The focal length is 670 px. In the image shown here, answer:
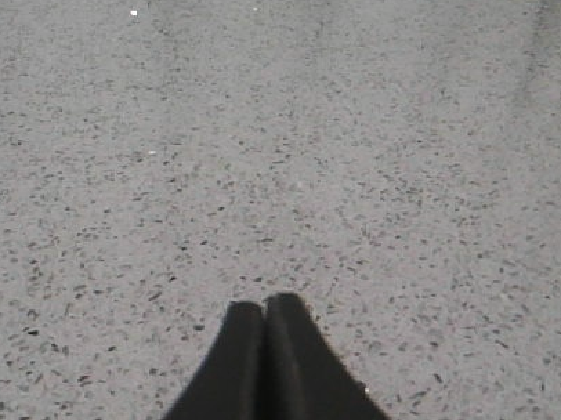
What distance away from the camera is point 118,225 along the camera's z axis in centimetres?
23.5

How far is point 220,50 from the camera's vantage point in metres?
0.360

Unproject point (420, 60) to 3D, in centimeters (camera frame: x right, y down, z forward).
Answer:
(7.4, -8.0, 35.6)

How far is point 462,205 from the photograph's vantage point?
0.250 m

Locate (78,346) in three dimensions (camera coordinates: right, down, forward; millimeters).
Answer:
(-57, 38, 191)

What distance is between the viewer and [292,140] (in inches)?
11.21

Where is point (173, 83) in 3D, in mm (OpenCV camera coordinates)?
(-52, -62, 325)

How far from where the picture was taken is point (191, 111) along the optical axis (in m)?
0.304

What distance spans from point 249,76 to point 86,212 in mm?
128

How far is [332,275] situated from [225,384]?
134 mm

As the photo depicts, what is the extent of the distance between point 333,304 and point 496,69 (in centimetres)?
19.8

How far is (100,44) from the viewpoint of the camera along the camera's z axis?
0.362m

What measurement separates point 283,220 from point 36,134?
118 millimetres

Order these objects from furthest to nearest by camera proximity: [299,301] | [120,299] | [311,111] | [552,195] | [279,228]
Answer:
[311,111]
[552,195]
[279,228]
[120,299]
[299,301]

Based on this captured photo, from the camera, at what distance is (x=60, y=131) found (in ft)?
0.937

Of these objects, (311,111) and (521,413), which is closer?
(521,413)

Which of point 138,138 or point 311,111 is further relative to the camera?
point 311,111

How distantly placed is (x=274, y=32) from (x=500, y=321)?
0.770 ft

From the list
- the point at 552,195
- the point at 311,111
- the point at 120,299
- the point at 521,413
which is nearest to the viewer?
the point at 521,413

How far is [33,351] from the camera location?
18.9 centimetres

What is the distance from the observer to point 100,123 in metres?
0.292

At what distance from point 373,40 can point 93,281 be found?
230 millimetres

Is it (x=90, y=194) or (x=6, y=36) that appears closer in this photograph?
(x=90, y=194)
